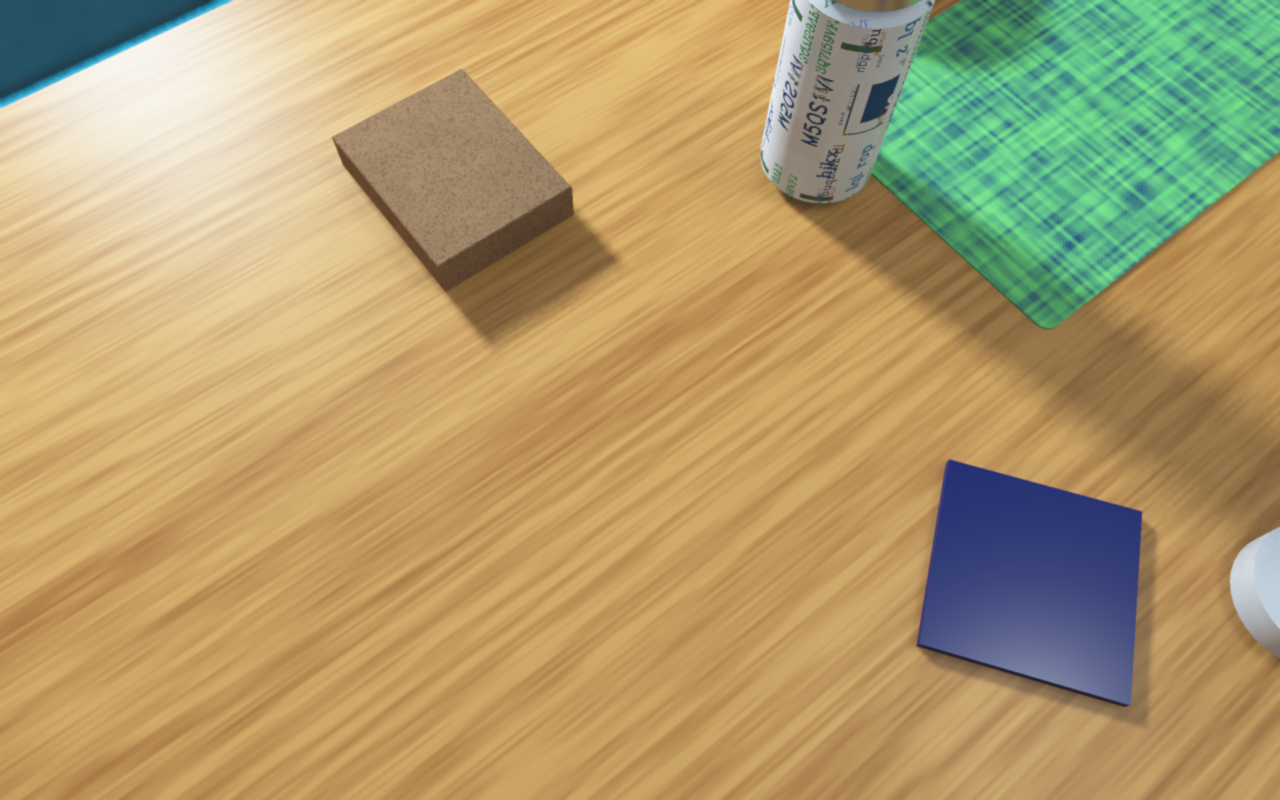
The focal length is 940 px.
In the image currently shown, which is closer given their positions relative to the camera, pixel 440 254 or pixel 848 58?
pixel 848 58

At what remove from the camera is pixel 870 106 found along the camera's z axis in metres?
0.474

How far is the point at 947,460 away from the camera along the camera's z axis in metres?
0.480

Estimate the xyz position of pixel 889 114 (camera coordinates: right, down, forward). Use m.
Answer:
(0.130, -0.149, 0.493)

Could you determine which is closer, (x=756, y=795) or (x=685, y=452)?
(x=756, y=795)

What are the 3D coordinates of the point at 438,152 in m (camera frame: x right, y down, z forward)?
(-0.113, -0.139, 0.528)

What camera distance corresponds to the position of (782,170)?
0.531m

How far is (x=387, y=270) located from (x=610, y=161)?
14.6 cm

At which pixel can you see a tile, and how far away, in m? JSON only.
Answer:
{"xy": [1034, 582], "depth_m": 0.447}

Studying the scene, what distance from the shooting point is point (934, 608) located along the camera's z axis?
0.441 m

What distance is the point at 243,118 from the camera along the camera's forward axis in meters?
0.569

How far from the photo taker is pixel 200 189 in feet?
1.787

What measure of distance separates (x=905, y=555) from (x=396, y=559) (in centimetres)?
24.6

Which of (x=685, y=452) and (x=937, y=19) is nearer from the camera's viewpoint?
(x=685, y=452)

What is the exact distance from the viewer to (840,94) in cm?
46.5

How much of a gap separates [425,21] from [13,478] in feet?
1.179

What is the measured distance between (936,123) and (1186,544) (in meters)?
0.279

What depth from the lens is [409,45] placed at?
1.960 feet
